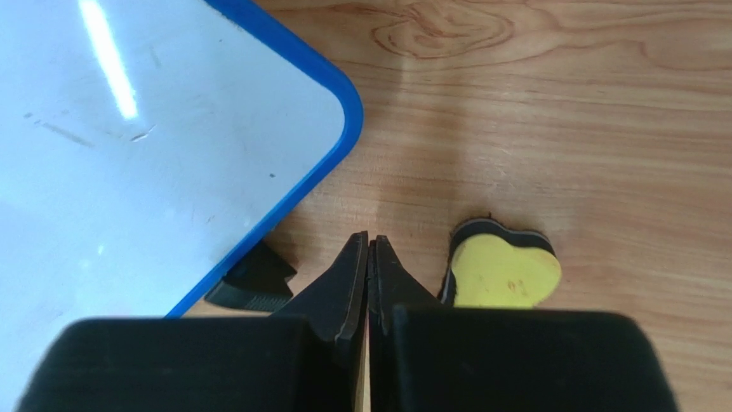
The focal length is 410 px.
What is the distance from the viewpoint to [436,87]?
143 mm

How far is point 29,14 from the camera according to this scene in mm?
81

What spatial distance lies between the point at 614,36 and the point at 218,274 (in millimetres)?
158

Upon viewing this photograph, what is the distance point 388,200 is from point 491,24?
73 millimetres

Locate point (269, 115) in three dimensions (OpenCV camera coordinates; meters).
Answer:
(-0.026, -0.024, 0.110)

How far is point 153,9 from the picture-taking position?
85 millimetres

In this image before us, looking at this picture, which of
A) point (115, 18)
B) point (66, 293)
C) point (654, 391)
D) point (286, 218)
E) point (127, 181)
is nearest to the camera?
point (654, 391)

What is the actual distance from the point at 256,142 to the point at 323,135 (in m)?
0.02

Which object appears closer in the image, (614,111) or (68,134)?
(68,134)

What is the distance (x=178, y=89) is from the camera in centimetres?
9.8

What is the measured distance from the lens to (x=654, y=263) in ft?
0.52

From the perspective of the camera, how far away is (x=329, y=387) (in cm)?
5.5

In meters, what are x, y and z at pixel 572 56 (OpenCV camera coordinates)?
(0.068, -0.049, 0.133)

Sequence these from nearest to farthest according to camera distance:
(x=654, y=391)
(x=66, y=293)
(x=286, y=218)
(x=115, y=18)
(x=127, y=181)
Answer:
(x=654, y=391) < (x=115, y=18) < (x=127, y=181) < (x=66, y=293) < (x=286, y=218)

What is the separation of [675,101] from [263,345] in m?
0.16

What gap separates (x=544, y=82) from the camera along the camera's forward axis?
0.14 m

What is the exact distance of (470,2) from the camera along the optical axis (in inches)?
5.15

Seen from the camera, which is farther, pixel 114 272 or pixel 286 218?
pixel 286 218

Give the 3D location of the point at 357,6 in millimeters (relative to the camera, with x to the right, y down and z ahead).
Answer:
(-3, -68, 136)

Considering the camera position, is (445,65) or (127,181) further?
(445,65)

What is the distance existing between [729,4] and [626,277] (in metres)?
0.10

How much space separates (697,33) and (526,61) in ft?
0.17

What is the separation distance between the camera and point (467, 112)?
14.5 cm
